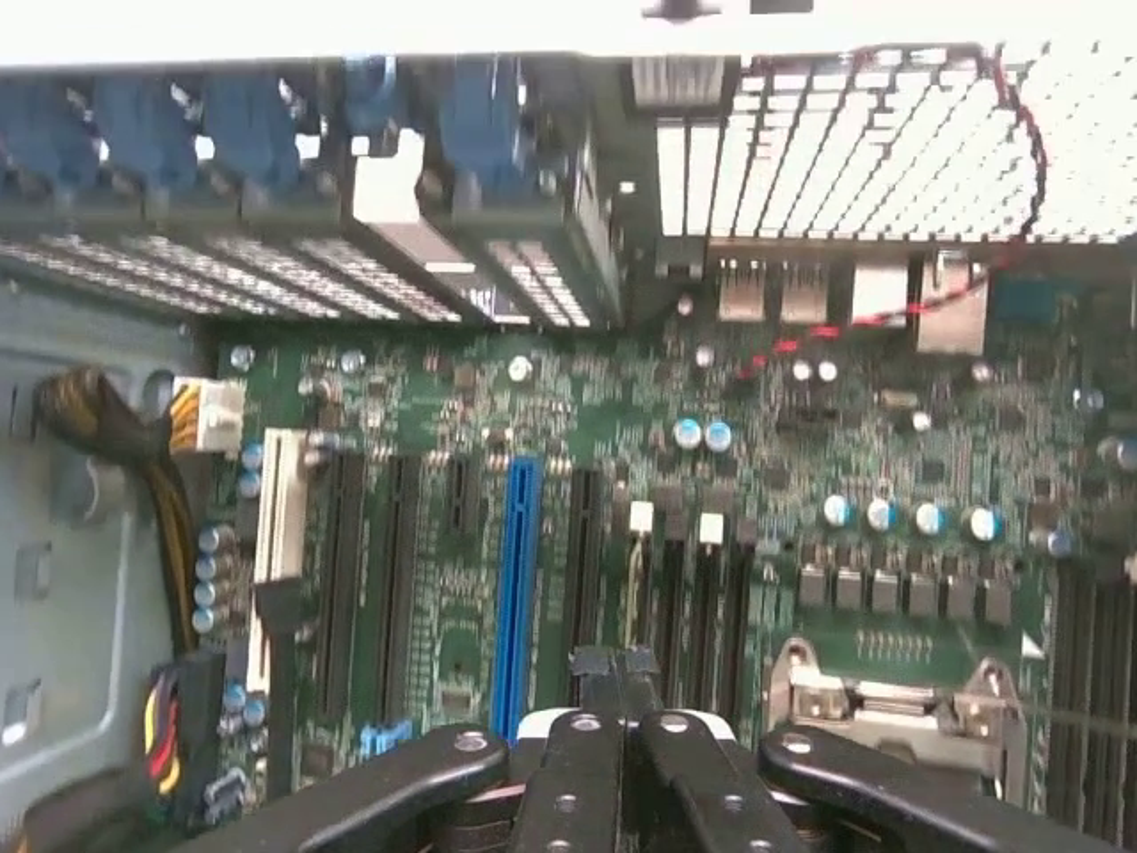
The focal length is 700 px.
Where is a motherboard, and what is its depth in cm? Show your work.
Location: (842, 532)
Opposite edges: (203, 546), (1092, 557)
Size in the image = √((1092 - 203)² + (557 - 546)²) = 889 px
True size ≈ 27.6 cm
Depth = focal length · true size / size in the image = 700 · 27.6 / 889 = 21.7 cm
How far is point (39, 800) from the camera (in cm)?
18.2
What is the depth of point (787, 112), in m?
0.12
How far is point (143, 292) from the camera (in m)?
0.20
